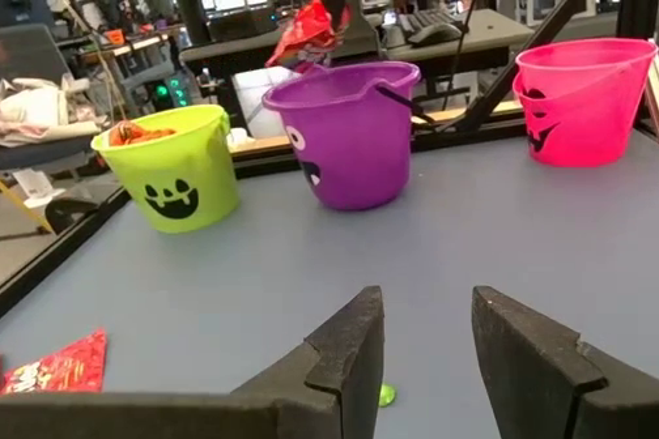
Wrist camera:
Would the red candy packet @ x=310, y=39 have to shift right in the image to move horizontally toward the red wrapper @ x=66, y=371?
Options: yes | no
no
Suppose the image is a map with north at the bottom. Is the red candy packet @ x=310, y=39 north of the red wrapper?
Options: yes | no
no
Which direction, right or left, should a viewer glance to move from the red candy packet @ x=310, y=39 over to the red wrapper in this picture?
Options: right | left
left
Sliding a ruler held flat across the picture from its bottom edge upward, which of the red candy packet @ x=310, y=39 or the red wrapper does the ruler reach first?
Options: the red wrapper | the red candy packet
the red wrapper
